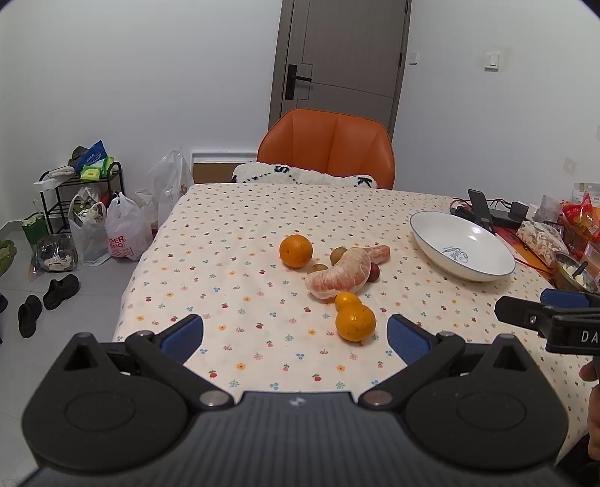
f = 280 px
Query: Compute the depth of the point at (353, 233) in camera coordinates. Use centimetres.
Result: 46 centimetres
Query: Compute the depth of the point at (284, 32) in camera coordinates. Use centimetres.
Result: 132 centimetres
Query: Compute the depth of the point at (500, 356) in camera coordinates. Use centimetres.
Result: 7 centimetres
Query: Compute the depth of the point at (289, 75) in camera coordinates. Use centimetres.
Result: 149 centimetres
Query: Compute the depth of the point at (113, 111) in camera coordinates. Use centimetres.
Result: 136 centimetres
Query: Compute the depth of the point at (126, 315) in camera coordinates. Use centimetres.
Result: 25 centimetres
